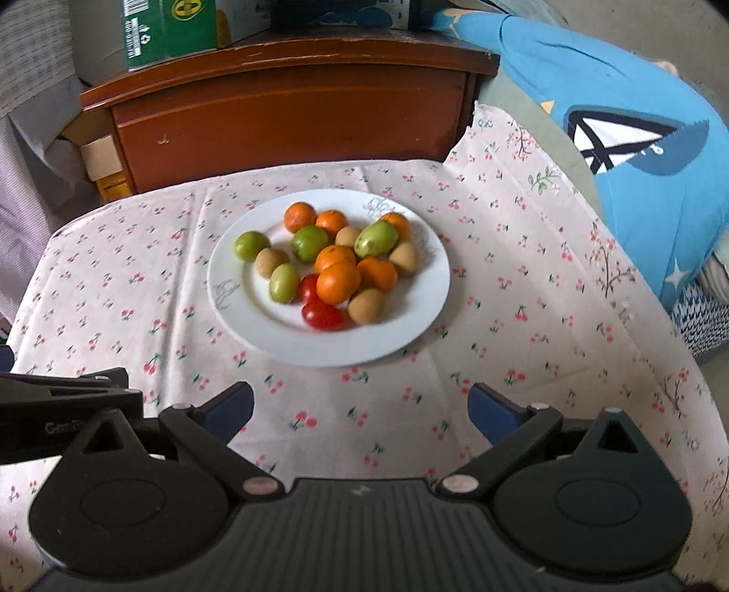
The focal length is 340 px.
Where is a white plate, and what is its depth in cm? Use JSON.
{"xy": [277, 329], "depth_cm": 24.1}
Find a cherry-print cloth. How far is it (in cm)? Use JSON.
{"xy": [547, 315], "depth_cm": 27.0}
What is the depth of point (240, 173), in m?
0.381
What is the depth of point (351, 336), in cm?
24.0
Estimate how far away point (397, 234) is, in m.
0.283
